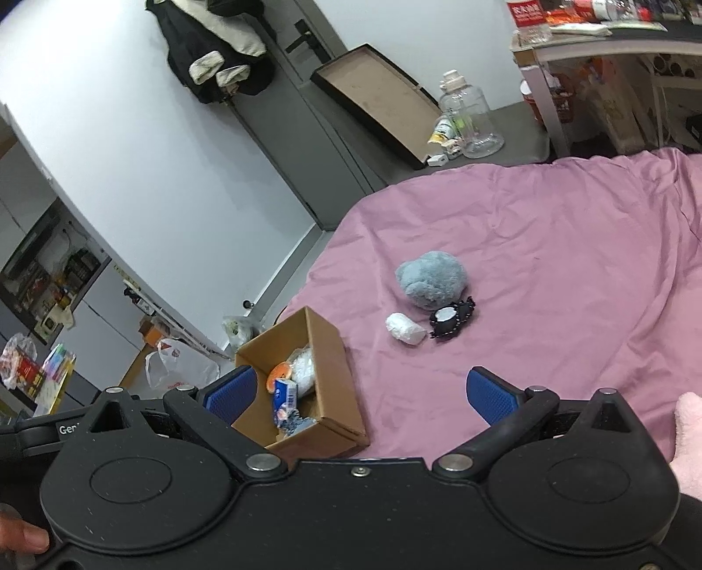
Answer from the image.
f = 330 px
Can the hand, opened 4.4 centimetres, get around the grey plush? no
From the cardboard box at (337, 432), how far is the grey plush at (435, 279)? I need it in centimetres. 21.7 centimetres
